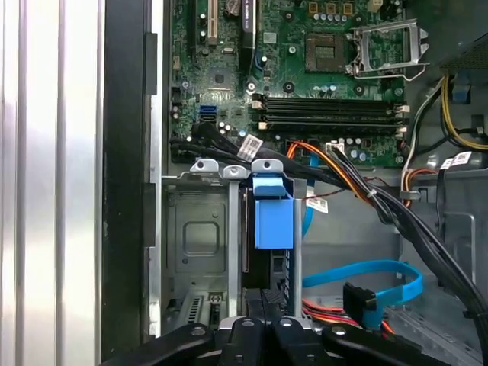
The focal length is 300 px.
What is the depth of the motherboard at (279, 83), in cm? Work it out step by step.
Actual size ≈ 24.0 cm
Endpoints: (172, 83), (403, 83)
Size in the image = 403 − 172 = 231 px
Depth = focal length × actual size / size in the image = 300 × 24.0 / 231 = 31.2 cm
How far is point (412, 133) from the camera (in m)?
0.314
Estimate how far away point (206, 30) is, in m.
0.302
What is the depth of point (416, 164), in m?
0.324
